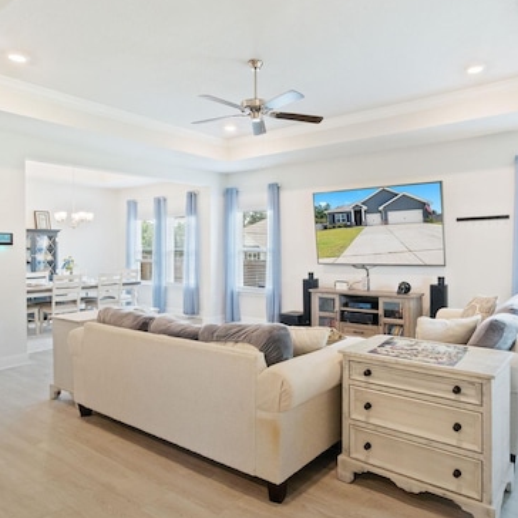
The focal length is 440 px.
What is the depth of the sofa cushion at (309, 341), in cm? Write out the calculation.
Edge pixels: (289, 330), (330, 330)
Actual size ≈ 26.7 cm
Apparent size = 330 − 289 = 41 px
Distance = focal length × actual size / apparent size = 440 × 26.7 / 41 = 286.5 cm
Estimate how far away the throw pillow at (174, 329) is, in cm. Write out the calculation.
Edge pixels: (150, 322), (200, 331)
Actual size ≈ 33.4 cm
Apparent size = √((200 − 150)² + (331 − 322)²) = 51 px
Distance = focal length × actual size / apparent size = 440 × 33.4 / 51 = 288.2 cm
